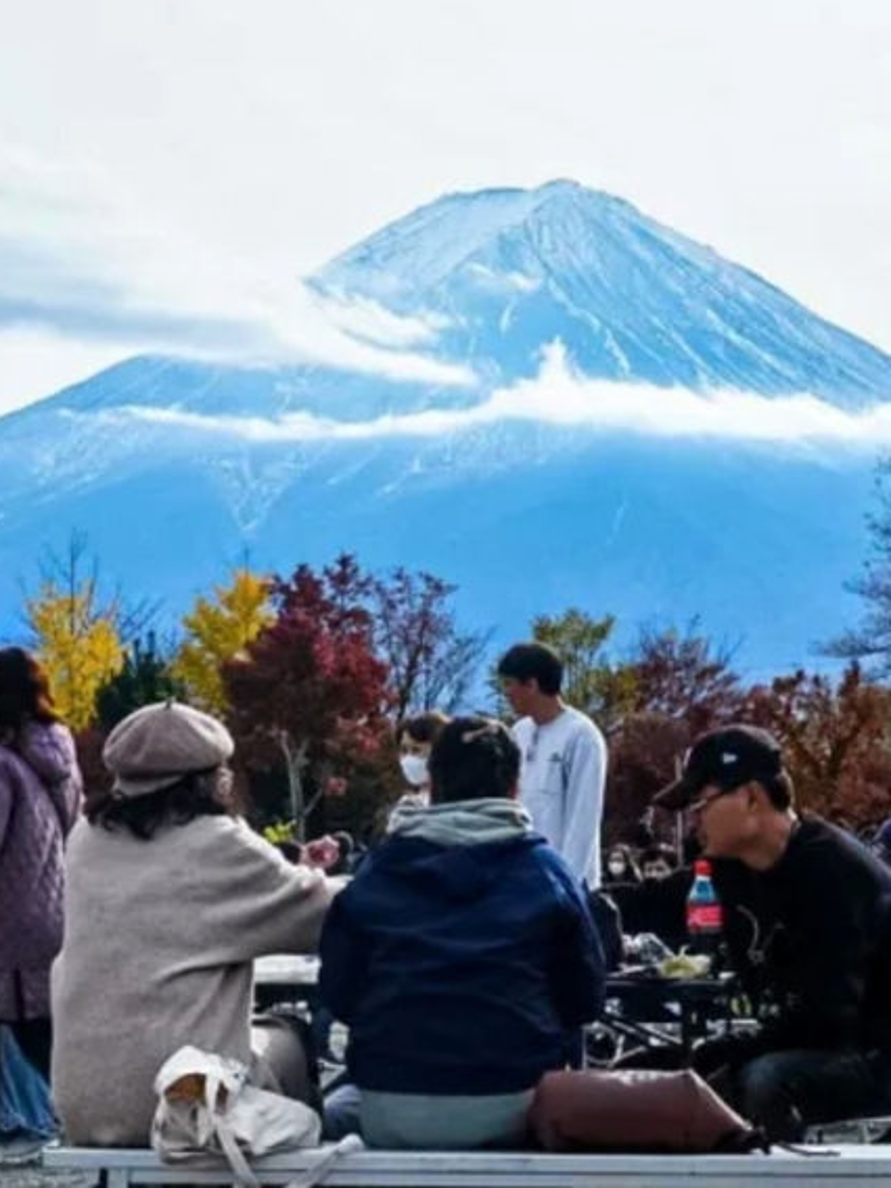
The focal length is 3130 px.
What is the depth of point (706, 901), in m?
10.28
